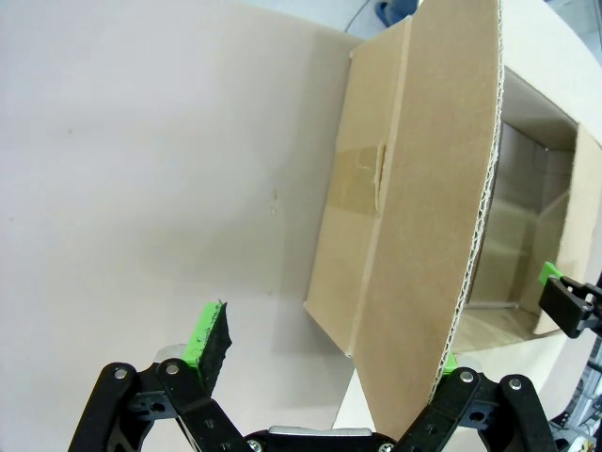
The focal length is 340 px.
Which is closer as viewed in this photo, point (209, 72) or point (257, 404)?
point (209, 72)

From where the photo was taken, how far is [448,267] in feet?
0.355

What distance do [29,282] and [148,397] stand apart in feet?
0.837

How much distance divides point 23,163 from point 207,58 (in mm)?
187

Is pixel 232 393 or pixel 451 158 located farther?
pixel 232 393

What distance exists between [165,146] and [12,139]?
14.9cm

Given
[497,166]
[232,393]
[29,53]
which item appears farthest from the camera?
[497,166]

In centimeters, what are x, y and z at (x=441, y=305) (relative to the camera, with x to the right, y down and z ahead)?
(4.7, 2.5, 10.8)

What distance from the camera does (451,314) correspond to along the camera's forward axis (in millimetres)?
101

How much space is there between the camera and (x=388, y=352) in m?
0.147

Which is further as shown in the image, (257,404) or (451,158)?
(257,404)

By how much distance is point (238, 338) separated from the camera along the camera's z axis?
1.019ft

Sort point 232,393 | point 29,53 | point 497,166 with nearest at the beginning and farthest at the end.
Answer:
point 29,53
point 232,393
point 497,166

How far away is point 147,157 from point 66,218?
3.55 inches

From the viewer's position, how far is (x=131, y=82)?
0.800 feet

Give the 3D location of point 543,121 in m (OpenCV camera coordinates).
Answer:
(0.274, -0.124, 0.307)

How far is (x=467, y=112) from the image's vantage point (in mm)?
112

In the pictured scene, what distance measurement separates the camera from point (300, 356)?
0.334 meters

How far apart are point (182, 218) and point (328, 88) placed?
174mm

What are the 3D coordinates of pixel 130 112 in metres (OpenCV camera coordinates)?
(-0.142, -0.098, 0.249)

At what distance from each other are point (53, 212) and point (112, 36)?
16.0cm

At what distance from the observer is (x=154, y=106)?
254 millimetres

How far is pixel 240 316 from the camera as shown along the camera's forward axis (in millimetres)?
308
